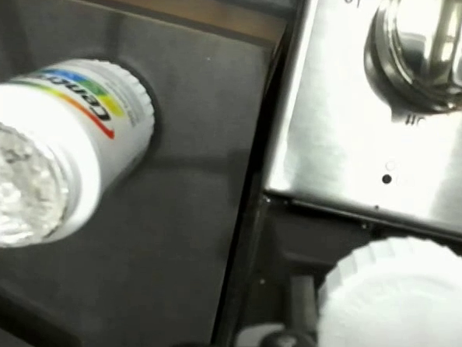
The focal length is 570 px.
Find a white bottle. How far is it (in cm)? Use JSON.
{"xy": [44, 150], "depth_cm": 17.1}
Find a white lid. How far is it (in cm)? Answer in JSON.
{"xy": [412, 344], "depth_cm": 15.9}
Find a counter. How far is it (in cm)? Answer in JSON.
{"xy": [173, 239], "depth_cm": 29.3}
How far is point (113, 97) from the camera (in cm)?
21.9
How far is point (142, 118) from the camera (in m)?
0.241
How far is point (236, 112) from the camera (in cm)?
26.4
